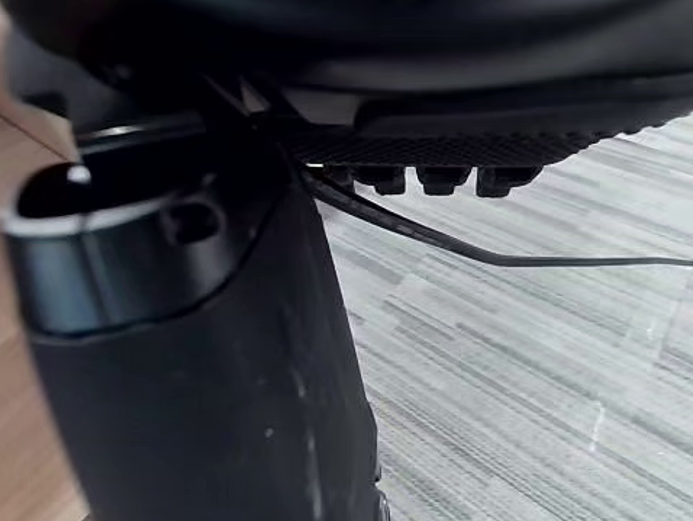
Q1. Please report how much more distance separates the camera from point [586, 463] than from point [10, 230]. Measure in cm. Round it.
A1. 53

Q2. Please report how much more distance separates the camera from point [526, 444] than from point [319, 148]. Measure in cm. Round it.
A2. 55

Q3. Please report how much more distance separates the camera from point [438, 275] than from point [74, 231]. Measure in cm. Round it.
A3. 82

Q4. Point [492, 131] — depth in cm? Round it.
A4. 6

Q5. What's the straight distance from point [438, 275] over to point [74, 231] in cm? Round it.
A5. 85

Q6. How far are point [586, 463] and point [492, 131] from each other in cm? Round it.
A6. 68

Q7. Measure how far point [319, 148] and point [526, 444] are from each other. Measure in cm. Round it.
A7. 68

